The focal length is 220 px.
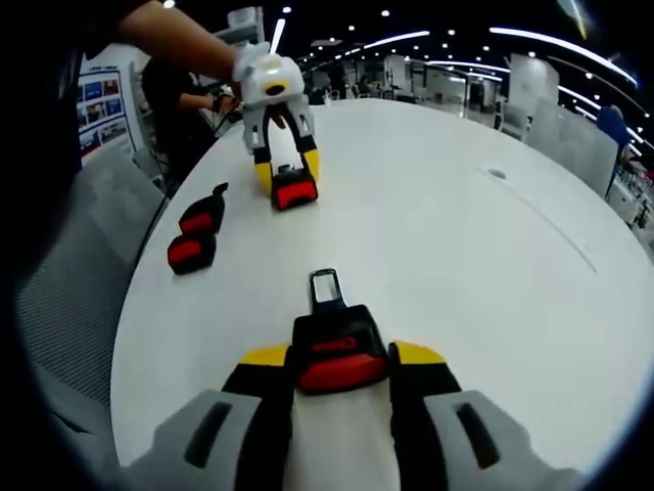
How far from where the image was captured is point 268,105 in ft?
0.739

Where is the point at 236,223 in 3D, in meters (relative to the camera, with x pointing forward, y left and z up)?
(0.240, 0.119, 0.034)

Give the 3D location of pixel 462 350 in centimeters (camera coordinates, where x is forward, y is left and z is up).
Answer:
(11.3, -8.4, -6.5)

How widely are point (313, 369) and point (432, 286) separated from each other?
0.108 metres

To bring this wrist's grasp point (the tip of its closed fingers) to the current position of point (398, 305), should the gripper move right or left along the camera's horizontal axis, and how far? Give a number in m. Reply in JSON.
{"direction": "right", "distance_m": 0.041}

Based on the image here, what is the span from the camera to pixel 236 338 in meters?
0.135

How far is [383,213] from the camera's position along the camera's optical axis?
226 millimetres

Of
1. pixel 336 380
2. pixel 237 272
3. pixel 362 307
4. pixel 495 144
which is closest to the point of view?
pixel 336 380

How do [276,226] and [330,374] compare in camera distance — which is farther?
[276,226]

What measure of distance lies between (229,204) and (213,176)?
0.176 m

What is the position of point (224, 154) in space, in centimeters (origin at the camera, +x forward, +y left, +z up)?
(51.0, 31.4, 27.3)

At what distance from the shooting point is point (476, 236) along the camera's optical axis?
18.8cm

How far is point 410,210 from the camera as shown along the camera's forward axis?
22.8 centimetres

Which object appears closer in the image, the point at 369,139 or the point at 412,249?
the point at 412,249

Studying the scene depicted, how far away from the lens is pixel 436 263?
0.169m

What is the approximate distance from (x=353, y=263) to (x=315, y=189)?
10.6 centimetres

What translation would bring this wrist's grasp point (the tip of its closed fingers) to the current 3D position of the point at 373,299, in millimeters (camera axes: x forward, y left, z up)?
(26, -24, 27)

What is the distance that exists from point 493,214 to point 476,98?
588.2cm

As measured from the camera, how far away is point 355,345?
0.104 m

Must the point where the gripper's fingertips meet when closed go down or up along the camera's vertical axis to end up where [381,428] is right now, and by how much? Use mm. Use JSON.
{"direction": "down", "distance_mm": 36}

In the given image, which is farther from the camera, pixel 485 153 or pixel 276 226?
pixel 485 153

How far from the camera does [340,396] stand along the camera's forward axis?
0.104 m

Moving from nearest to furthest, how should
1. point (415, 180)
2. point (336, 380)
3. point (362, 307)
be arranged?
point (336, 380), point (362, 307), point (415, 180)

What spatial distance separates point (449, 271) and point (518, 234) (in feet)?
0.415

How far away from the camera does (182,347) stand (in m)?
0.128

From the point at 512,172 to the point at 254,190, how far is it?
49.8cm

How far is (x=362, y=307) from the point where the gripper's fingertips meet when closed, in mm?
30
